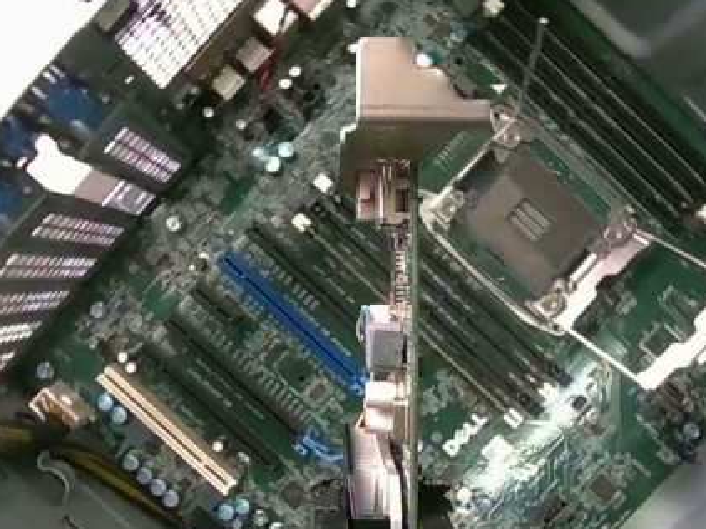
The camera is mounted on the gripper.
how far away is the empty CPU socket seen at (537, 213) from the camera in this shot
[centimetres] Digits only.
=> 33.0
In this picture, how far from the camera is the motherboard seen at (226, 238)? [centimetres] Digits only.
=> 32.9
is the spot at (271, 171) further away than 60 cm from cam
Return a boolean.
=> False
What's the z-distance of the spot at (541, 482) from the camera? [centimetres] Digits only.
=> 32.9
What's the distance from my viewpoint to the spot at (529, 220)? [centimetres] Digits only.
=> 33.1
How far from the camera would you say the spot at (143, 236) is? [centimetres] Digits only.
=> 33.0
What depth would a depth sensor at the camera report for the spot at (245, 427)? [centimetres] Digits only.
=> 32.6
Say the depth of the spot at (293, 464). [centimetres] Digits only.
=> 32.7
